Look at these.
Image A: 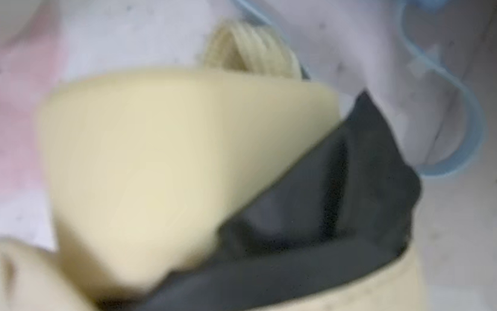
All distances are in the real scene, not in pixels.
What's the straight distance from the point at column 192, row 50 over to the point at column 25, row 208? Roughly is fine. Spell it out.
five centimetres
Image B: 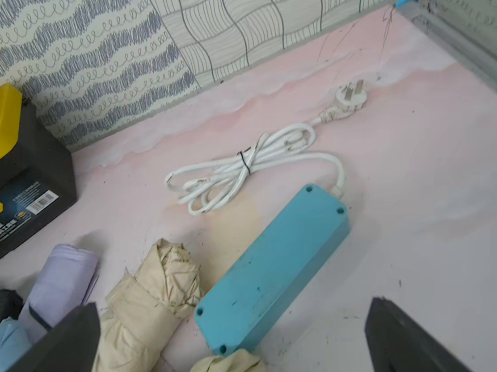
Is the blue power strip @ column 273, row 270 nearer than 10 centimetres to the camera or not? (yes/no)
no
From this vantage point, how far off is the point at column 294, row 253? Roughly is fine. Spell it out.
twenty-seven centimetres
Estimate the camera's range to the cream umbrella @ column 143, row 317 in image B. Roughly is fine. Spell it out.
twenty-seven centimetres
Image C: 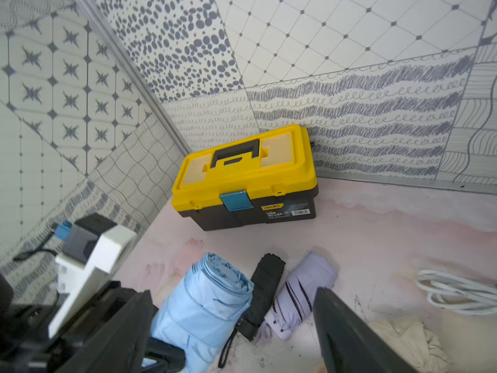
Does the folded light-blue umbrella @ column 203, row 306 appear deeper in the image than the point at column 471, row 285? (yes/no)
no
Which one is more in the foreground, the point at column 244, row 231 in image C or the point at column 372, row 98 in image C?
the point at column 372, row 98 in image C
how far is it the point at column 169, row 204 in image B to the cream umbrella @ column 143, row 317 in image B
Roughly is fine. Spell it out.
sixteen centimetres
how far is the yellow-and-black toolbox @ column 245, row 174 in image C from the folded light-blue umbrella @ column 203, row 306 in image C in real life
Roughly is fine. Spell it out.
thirty-two centimetres
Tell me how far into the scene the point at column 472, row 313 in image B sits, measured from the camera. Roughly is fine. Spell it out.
twenty-four centimetres
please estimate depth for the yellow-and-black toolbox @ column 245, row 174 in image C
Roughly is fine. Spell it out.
forty-six centimetres
